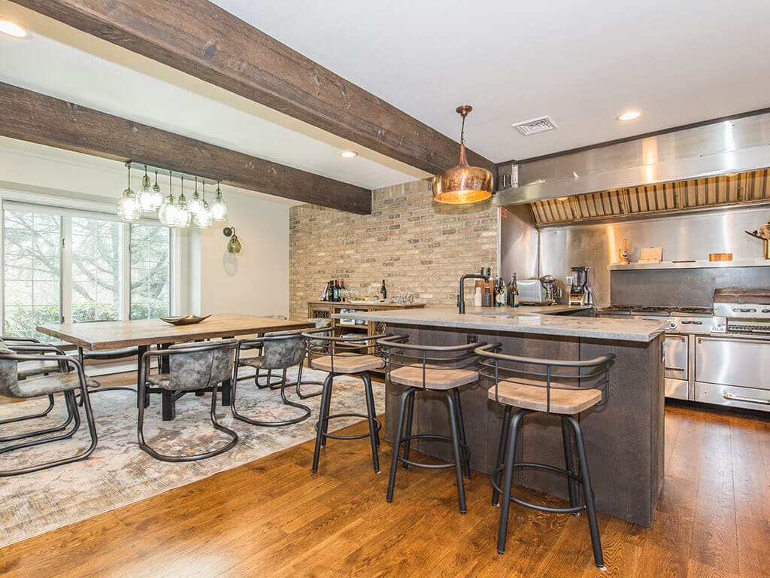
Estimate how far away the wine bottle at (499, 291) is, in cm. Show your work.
Edges: (499, 276), (499, 307)
True span ≈ 33.5 cm
Span in pixels = 307 - 276 = 31 px
Focal length ≈ 410 px
Distance = focal length × true span / span in pixels = 410 × 33.5 / 31 = 443.1 cm
